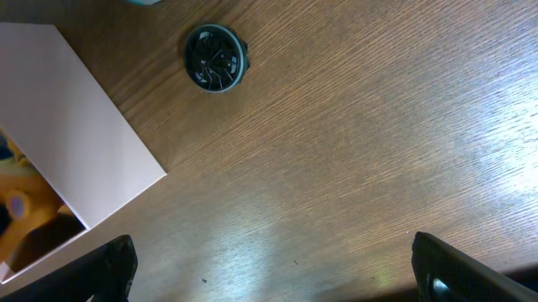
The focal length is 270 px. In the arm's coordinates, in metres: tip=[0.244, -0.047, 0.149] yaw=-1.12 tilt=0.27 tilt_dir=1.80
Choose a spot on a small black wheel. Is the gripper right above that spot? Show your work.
Small black wheel: pixel (217, 64)
Where the gripper would land: (316, 126)
Offset right in the image ~ -0.080 m
Offset up in the image ~ 0.052 m
Image right, in the arm's axes = (cos(yaw), sin(yaw)) = (cos(-1.12), sin(-1.12)) = (0.436, -0.900)
Image up, in the arm's axes = (-sin(yaw), cos(yaw)) = (0.900, 0.436)
Move = offset right * image right + offset up * image up = -0.080 * (0.436, -0.900) + 0.052 * (0.900, 0.436) = (0.012, 0.095) m
Goal = tip + move = (0.244, -0.047) + (0.012, 0.095) = (0.256, 0.048) m
Distance to move = sqrt(0.012**2 + 0.095**2) = 0.096 m
Lined up (within 0.02 m)? 0.096 >= 0.02, so no
